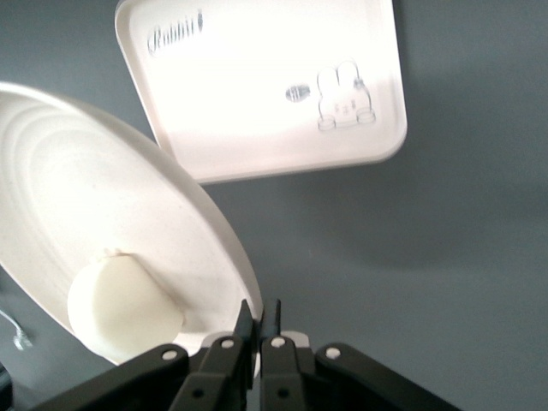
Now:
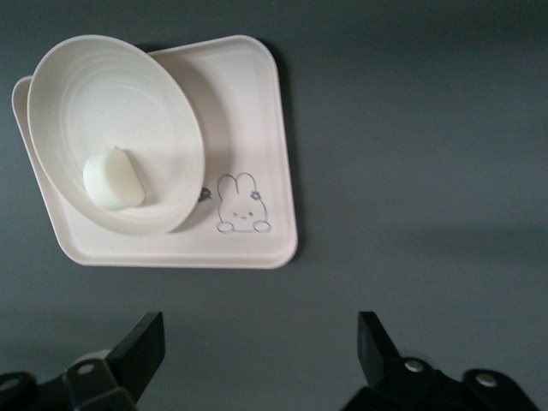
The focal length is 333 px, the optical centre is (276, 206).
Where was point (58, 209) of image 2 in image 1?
[162, 130]
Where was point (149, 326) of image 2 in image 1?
on the gripper
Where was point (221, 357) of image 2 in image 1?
[322, 263]
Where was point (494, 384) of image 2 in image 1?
on the gripper
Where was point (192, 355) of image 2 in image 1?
[293, 264]
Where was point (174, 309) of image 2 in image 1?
[275, 218]
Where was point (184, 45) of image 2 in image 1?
out of view
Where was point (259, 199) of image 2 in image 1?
[362, 87]
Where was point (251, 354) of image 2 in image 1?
[353, 258]
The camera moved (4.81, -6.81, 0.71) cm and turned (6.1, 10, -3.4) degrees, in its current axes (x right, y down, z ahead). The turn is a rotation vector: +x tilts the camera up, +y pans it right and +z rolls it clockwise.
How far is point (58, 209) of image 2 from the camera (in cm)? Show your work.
In image 1: (162, 130)
Lens distortion: small
Corrected for the turn = (162, 130) rotated by (-6.1, -10, 3.4) degrees = (99, 153)
Disparity in y = 153 − 209 = -56 px
Pixels from centre = 153 − 206 = -53 px
Depth = (focal length × move down − pixels from centre × move ahead) / disparity = (333 × (-6.81) − (-53) × 0.71) / (-56) = (-2267.73 − (-37.63)) / (-56) = -2230.1 / (-56) = 39.8 cm
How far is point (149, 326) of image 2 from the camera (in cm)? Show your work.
In image 1: it moves with the camera, so can't triangulate
Depth ≈ 13.6 cm
